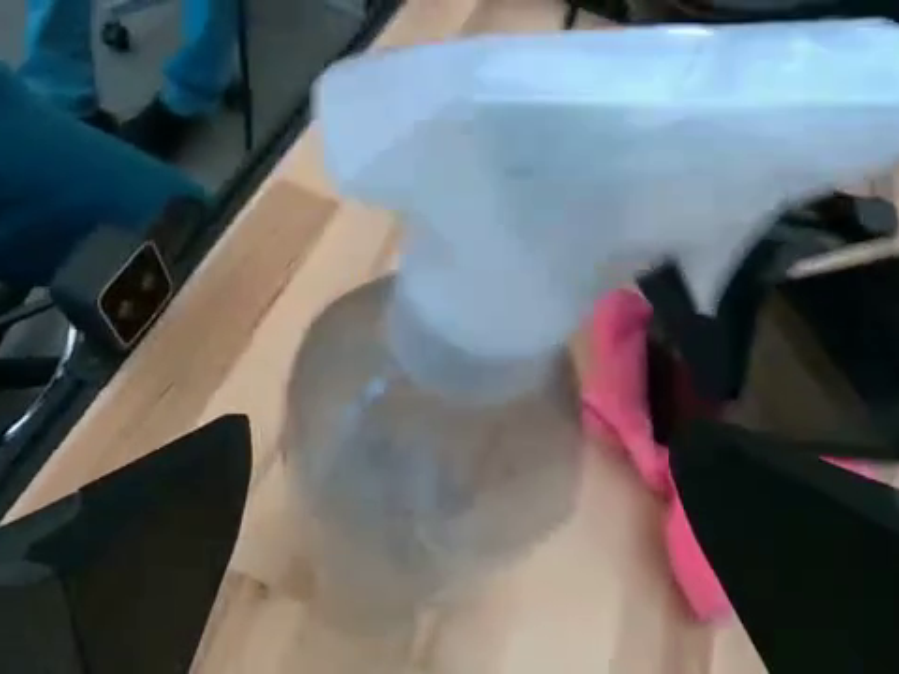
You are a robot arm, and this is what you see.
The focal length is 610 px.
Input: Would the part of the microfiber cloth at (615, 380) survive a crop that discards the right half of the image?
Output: no
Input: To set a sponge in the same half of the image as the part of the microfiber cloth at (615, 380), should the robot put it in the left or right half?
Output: right
